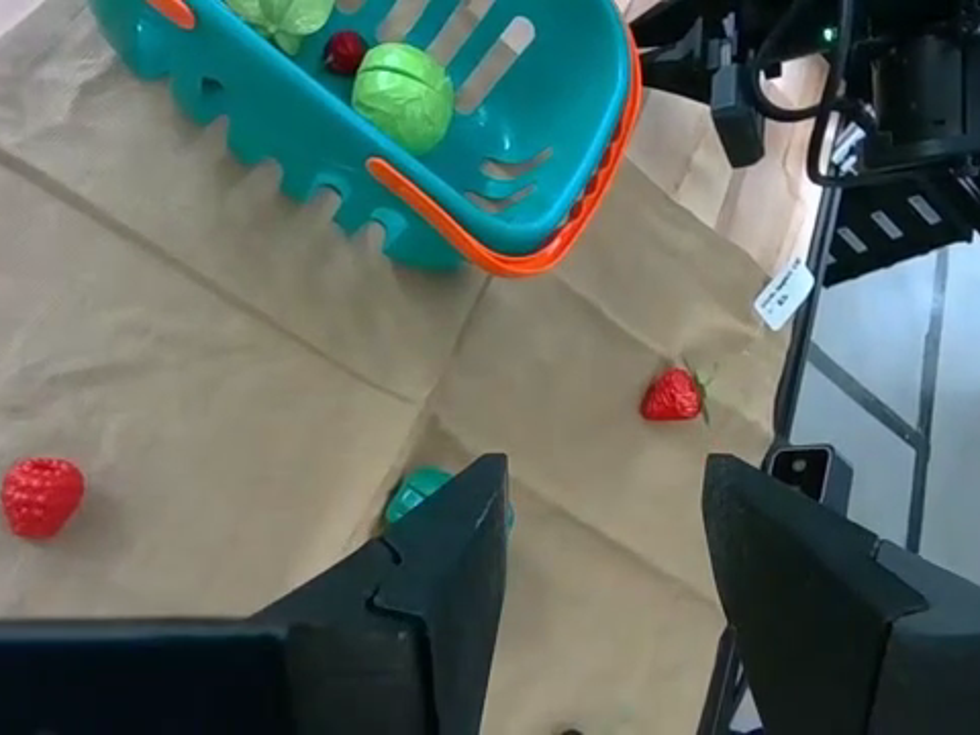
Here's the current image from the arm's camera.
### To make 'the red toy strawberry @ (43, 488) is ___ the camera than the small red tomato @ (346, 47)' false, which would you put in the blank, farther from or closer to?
Farther from.

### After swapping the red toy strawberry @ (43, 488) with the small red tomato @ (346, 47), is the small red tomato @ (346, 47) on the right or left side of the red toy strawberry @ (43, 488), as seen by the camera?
Left.

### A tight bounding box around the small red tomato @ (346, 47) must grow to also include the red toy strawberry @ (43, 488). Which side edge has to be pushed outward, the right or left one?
Left.

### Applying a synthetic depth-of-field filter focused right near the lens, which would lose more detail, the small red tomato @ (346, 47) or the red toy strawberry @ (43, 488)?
The small red tomato.

